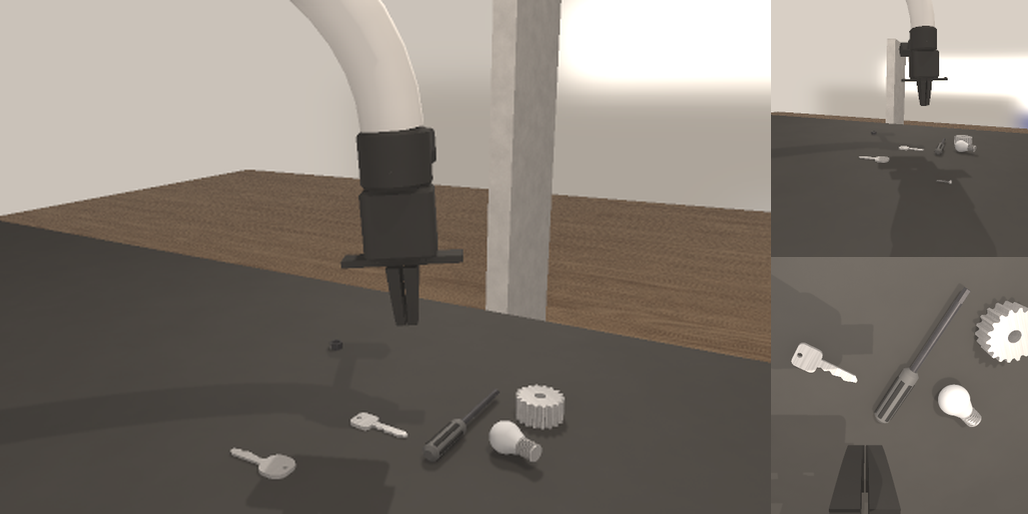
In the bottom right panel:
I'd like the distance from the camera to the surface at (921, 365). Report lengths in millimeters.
236 millimetres
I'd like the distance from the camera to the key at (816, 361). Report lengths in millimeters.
215 millimetres
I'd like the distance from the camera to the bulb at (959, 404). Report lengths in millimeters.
230 millimetres
